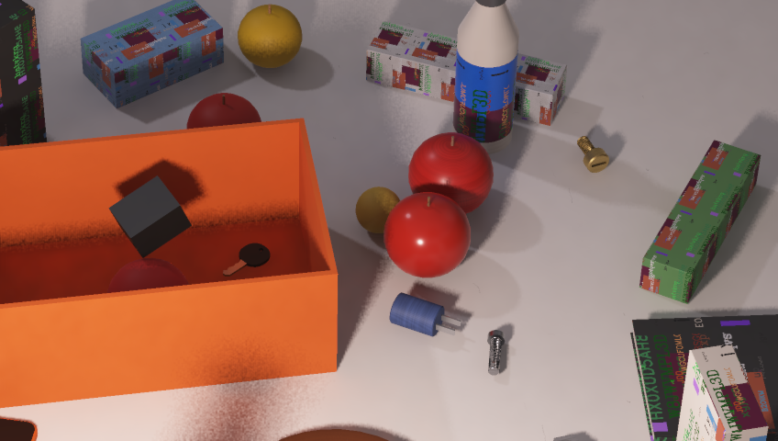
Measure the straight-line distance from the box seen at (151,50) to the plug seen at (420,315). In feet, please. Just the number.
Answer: 1.4
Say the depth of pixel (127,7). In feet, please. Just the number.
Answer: 8.6
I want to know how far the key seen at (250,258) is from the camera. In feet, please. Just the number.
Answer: 7.7
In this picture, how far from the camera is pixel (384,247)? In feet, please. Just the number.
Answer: 7.8
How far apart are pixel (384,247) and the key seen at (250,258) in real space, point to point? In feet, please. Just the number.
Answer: 0.4
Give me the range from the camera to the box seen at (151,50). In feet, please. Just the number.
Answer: 8.2
